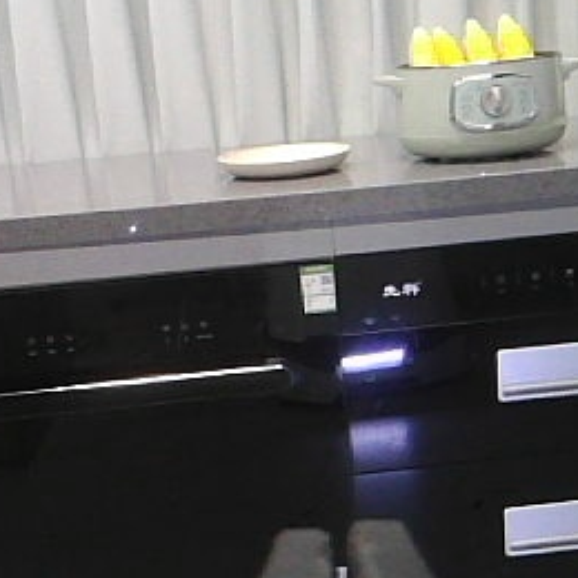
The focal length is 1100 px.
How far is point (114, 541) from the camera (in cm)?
150.7
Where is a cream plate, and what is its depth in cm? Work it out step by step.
Pixel: (299, 158)
Opposite edges: (218, 160), (343, 160)
Span in the image = 343 - 218 = 125 px
Actual span: about 18.2 cm
Depth = focal length * actual span / span in the image = 1100 * 18.2 / 125 = 160.2 cm
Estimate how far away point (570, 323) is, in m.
1.48
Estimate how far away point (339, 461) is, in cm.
150.8
